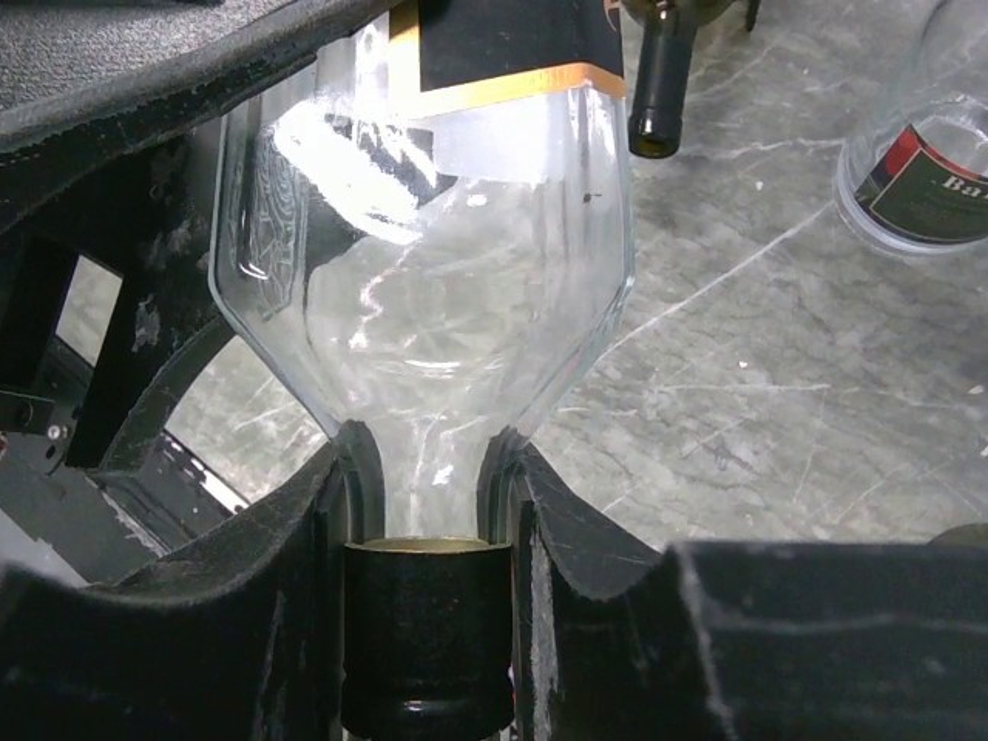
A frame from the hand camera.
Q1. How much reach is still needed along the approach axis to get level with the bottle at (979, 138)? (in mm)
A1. Still 155 mm.

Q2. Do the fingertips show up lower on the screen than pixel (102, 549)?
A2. No.

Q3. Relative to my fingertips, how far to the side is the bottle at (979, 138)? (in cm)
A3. Roughly 20.7 cm right.

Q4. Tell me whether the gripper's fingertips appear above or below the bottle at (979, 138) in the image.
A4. The gripper's fingertips appear below the bottle at (979, 138) in the image.

